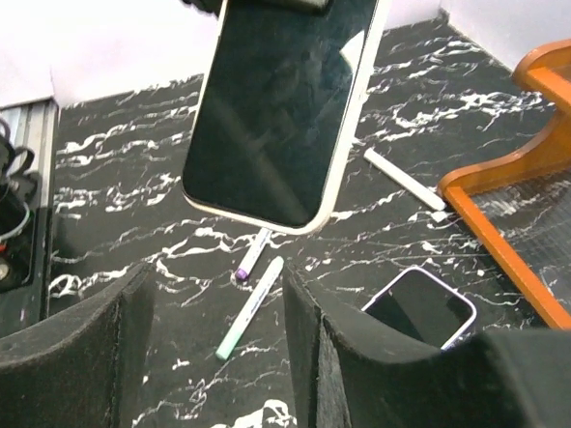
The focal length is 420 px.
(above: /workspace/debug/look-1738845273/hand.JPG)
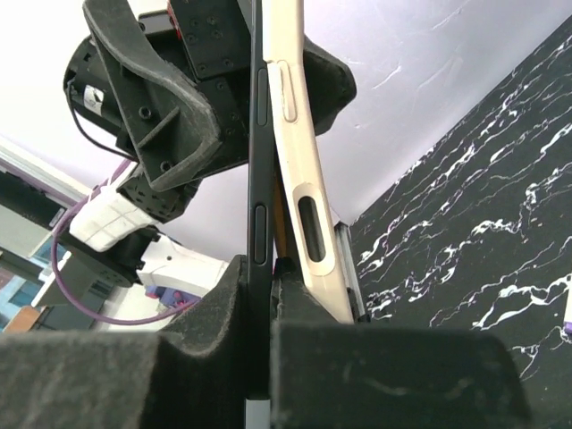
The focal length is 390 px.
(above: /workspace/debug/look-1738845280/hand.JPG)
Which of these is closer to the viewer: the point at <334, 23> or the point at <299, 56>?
the point at <299, 56>
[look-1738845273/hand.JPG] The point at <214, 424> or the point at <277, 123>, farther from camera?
the point at <214, 424>
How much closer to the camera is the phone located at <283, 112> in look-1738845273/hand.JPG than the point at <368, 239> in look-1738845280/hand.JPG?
52.6 centimeters
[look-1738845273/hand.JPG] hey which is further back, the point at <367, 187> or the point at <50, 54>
the point at <50, 54>
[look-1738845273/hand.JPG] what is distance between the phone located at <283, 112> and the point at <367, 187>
35.9 centimeters
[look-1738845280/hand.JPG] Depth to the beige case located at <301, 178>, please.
10.9 centimeters
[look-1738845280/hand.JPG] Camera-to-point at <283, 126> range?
11.0 centimeters
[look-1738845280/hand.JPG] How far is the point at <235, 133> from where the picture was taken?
21.8 centimeters
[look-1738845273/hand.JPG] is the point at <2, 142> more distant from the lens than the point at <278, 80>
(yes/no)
yes
